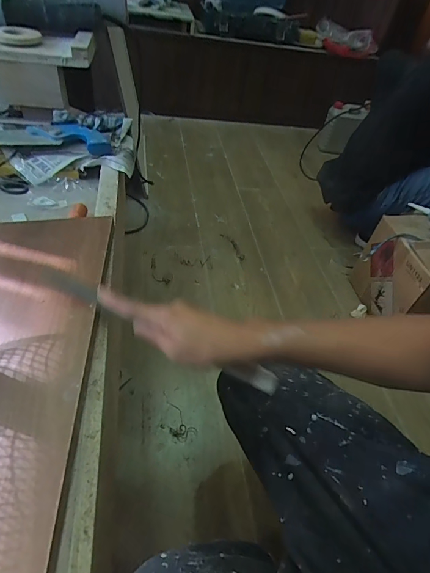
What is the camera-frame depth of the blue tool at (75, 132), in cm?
73.0
